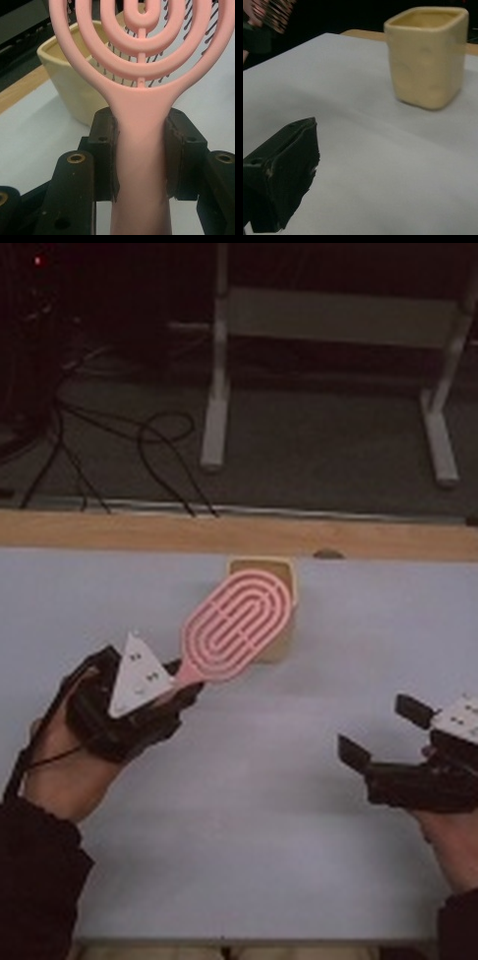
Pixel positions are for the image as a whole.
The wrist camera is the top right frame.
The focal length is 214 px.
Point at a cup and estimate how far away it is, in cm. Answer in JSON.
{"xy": [427, 56], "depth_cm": 23.5}
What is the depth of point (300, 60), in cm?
50.0
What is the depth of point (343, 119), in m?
0.303
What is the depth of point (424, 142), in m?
0.248
